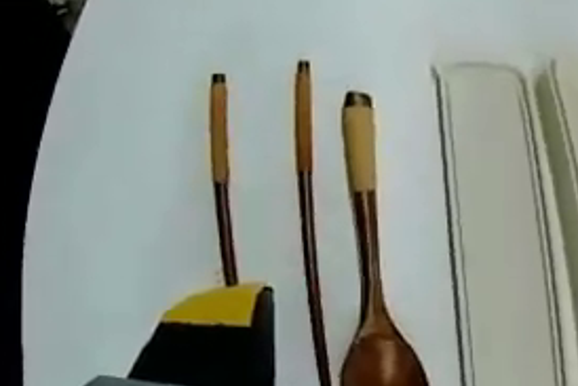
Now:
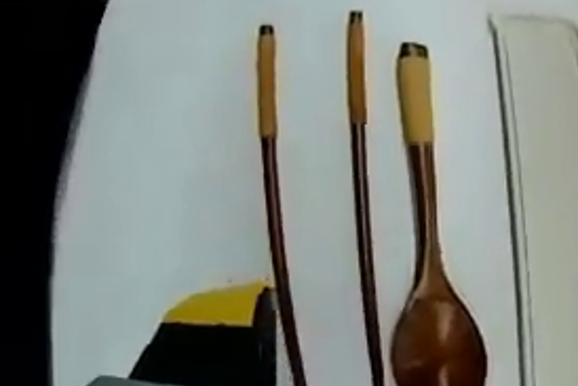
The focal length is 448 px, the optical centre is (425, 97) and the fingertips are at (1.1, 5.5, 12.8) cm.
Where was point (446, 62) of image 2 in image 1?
[390, 109]
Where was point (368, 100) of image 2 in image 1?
[314, 149]
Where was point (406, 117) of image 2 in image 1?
[350, 165]
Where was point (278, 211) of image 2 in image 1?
[232, 253]
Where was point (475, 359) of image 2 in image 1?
out of view
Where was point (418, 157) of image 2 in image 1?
[362, 203]
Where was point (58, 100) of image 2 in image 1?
[29, 126]
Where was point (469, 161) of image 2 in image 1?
[411, 207]
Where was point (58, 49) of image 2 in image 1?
[27, 76]
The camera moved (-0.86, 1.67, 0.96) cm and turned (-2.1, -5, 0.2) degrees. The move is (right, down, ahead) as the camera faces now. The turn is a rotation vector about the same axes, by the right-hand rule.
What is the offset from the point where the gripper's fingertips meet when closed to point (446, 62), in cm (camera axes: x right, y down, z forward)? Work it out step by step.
In image 1: (390, 109)
Lens distortion: small
With the camera's turn undone = (390, 109) rotated by (2.1, 5, -0.2) degrees = (429, 93)
Shift in y = 93 - 62 = 31 px
Pixels from centre = 93 - 97 = -4 px
Depth = (focal length · move down - pixels from centre · move ahead) / shift = (448 · 1.67 - (-4) · 0.96) / 31 = (748.16 - (-3.84)) / 31 = 752 / 31 = 24.3 cm
Right of the camera = (x - centre x) · depth / focal length = (446 - 425) · 24.3 / 448 = 1.1 cm
Down from the camera = (y - centre y) · depth / focal length = (62 - 97) · 24.3 / 448 = -1.9 cm
Offset = (right, down, depth) - fingertips = (1.1, -1.9, 24.3) - (1.1, 5.5, 12.8) = (0.0, -7.4, 11.5) cm
Between the fingers? no
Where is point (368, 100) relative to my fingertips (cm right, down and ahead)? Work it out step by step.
In image 1: (314, 149)
Lens distortion: small
With the camera's turn undone = (314, 149) rotated by (2.1, 5, -0.2) degrees = (355, 132)
Shift in y = 132 - 100 = 32 px
Pixels from centre = 132 - 97 = 35 px
Depth = (focal length · move down - pixels from centre · move ahead) / shift = (448 · 1.67 - 35 · 0.96) / 32 = (748.16 - 33.6) / 32 = 714.56 / 32 = 22.3 cm
Right of the camera = (x - centre x) · depth / focal length = (368 - 425) · 22.3 / 448 = -2.8 cm
Down from the camera = (y - centre y) · depth / focal length = (100 - 97) · 22.3 / 448 = 0.1 cm
Offset = (right, down, depth) - fingertips = (-2.8, 0.1, 22.3) - (1.1, 5.5, 12.8) = (-3.9, -5.4, 9.5) cm
Between the fingers? no
